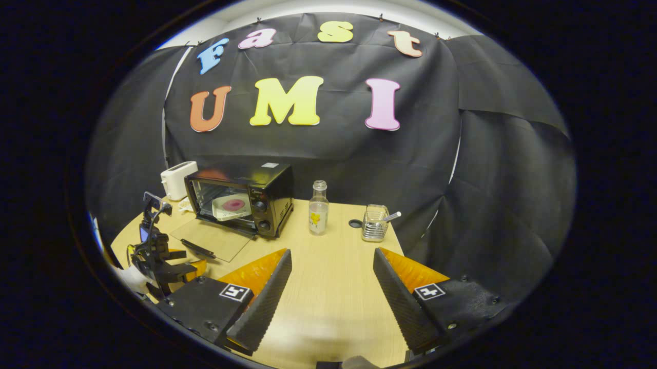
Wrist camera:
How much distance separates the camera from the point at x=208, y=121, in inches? roughly 24.4 inches
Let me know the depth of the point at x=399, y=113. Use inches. roughly 24.6 inches
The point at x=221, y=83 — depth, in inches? roughly 21.4 inches
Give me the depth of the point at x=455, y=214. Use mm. roughly 632 millimeters
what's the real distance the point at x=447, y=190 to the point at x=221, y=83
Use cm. roughly 138.2 centimeters
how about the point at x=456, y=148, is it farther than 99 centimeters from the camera nope
